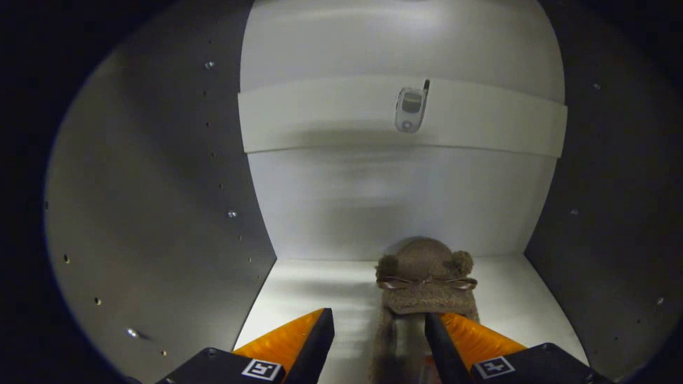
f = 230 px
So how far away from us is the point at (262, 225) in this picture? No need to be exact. 26 cm.
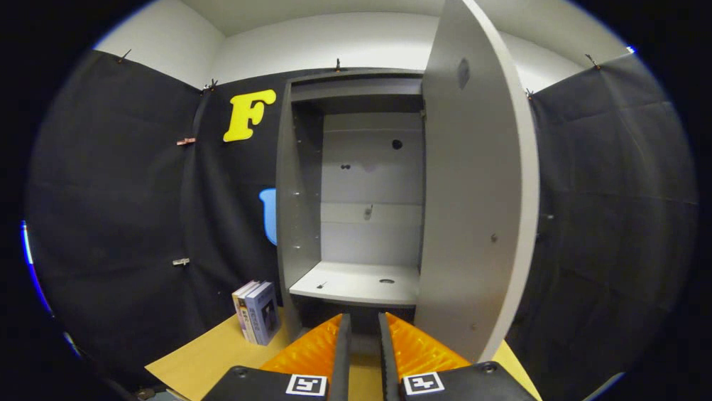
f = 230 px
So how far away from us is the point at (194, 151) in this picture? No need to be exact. 99 cm.
